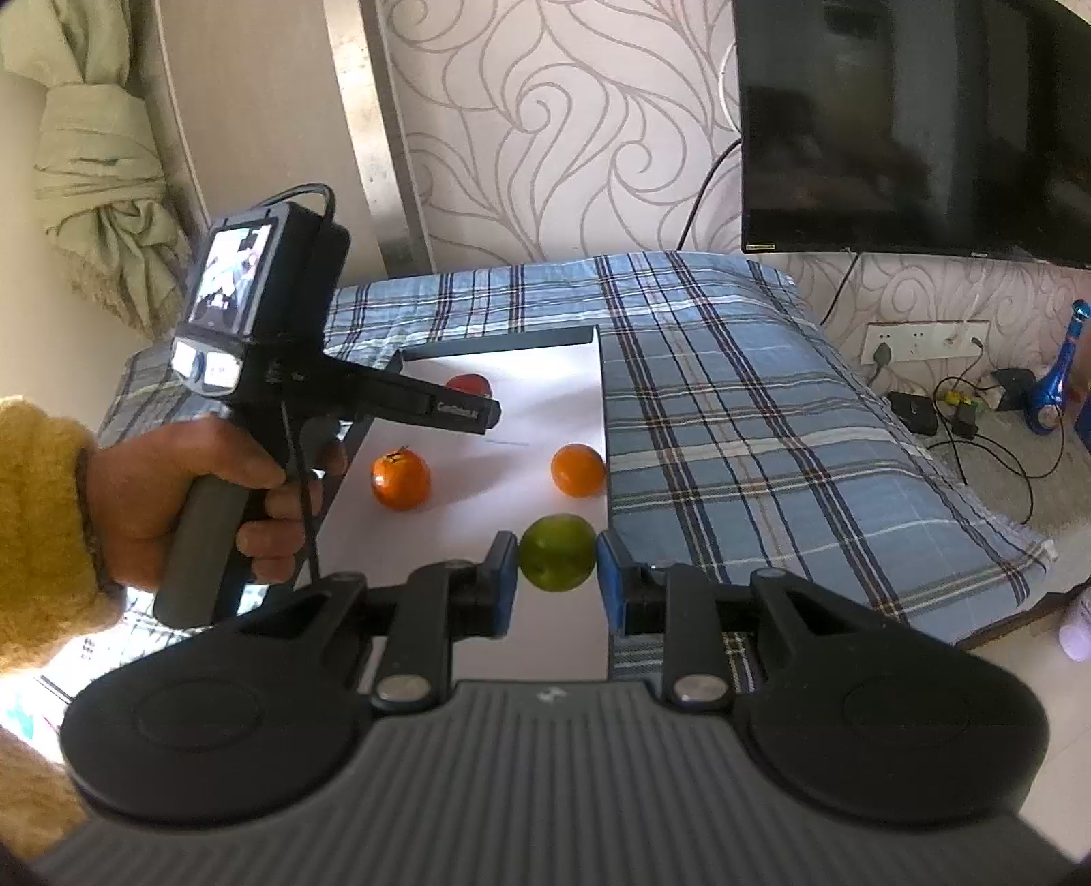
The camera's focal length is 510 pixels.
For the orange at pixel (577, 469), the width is 3.2cm.
